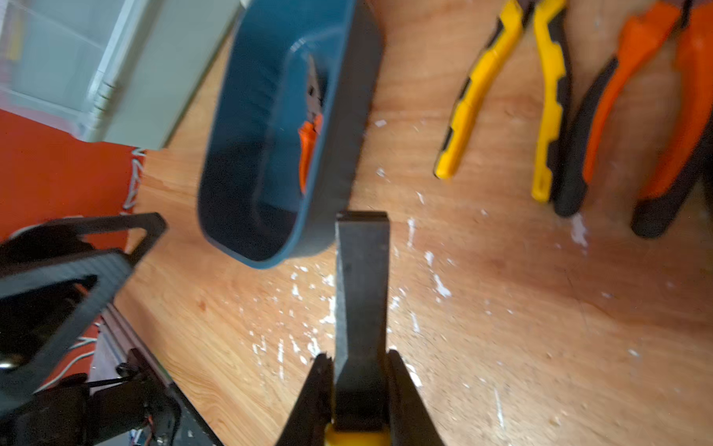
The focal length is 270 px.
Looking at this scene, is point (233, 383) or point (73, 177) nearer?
point (233, 383)

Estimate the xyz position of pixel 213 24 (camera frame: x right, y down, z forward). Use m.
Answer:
(-0.213, -0.276, 0.389)

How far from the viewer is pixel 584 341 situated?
15.3 centimetres

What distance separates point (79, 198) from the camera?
1.778 feet

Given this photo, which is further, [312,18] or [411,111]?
[312,18]

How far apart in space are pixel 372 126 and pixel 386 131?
0.018 m

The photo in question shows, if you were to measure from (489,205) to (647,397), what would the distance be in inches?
4.75

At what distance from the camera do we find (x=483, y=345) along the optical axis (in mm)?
181

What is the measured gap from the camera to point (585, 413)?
0.149 meters

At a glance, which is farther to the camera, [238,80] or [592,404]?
[238,80]

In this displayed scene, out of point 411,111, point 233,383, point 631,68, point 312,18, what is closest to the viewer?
point 631,68

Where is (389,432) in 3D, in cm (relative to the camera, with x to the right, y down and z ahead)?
(0.9, 5.2, 7.2)

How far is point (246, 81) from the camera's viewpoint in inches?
11.77

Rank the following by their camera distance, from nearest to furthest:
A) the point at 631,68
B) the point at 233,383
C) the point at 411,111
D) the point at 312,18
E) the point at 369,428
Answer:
the point at 369,428 → the point at 631,68 → the point at 411,111 → the point at 312,18 → the point at 233,383

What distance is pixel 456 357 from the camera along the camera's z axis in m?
0.189

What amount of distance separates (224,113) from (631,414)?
387 millimetres

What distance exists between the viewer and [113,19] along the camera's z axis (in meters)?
0.336

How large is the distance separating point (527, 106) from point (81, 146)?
2.469ft

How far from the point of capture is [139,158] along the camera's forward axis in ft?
1.968

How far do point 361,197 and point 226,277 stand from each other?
0.762ft

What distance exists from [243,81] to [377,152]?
0.592 ft

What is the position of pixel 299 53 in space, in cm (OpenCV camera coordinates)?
(-6.9, -19.1, 31.7)

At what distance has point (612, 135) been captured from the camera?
15.3cm
